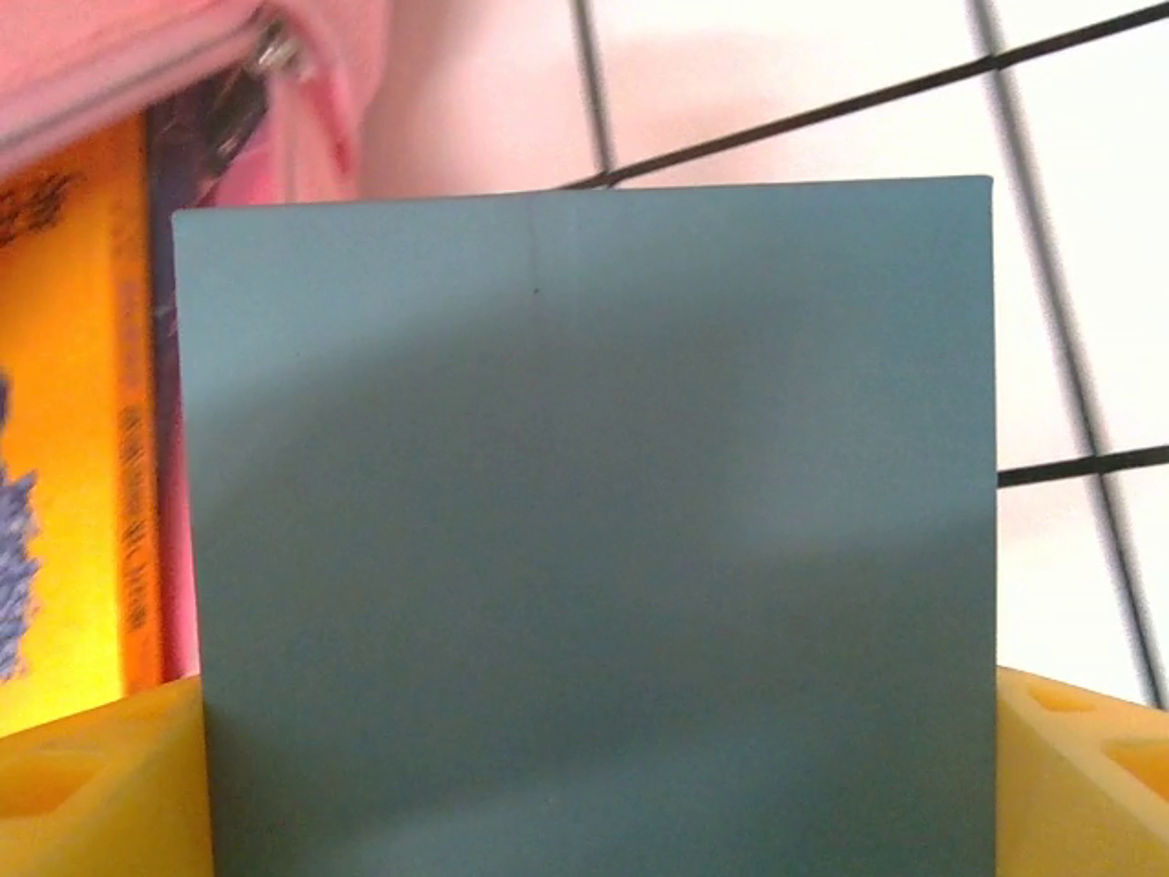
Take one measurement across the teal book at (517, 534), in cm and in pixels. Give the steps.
Physical size ≈ 8.2 cm
Endpoints: (194, 541), (994, 526)
Apparent size = √((994 - 194)² + (541 - 526)²) = 800 px
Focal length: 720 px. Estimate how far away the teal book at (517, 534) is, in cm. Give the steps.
Distance = focal length · physical size / apparent size = 720 · 8.2 / 800 = 7.4 cm
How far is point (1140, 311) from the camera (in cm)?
16.0
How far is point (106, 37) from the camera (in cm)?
14.7
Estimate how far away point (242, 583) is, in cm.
7.3
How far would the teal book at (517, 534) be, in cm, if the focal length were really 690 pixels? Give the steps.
Distance = focal length · physical size / apparent size = 690 · 8.2 / 800 = 7.1 cm
